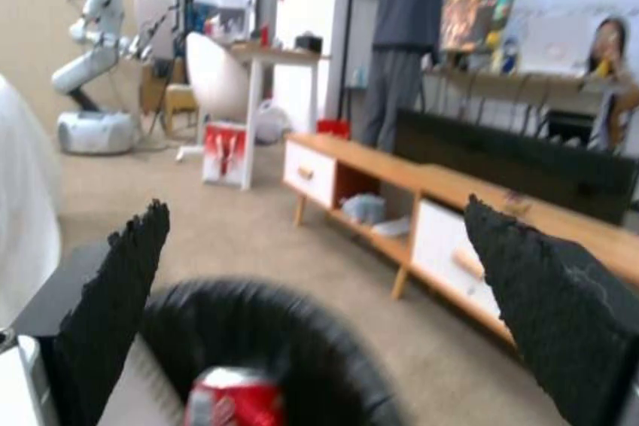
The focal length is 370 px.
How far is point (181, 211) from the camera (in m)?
2.059
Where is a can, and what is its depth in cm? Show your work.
Location: (232, 420)
Opposite edges: (186, 409), (282, 413)
Size in the image = sqrt((282 - 186)**2 + (413 - 409)**2) = 96 px
Physical size ~ 6.1 cm
Depth = focal length * physical size / size in the image = 370 * 6.1 / 96 = 23.5 cm
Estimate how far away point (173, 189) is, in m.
2.387
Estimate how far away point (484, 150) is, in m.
1.392
